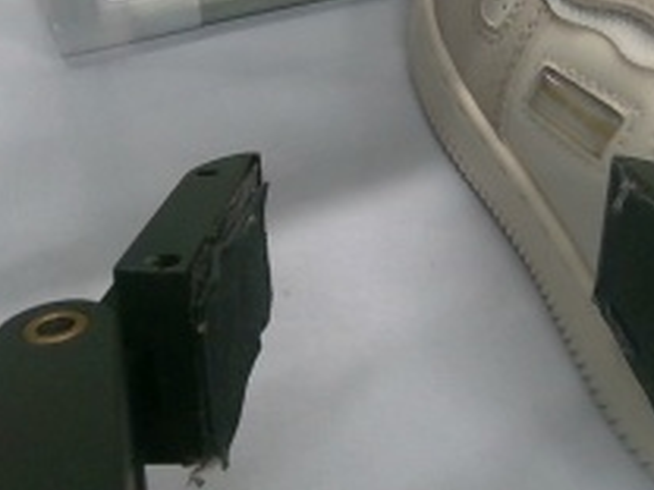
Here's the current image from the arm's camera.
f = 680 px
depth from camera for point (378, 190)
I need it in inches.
Depth: 6.2 in.
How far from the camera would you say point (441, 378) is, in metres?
Around 0.137 m.
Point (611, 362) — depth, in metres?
0.128 m from the camera.
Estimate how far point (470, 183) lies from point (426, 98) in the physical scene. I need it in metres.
Straight line: 0.025 m.
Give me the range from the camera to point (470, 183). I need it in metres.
Depth: 0.162 m.
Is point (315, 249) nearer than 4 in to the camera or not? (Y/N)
N
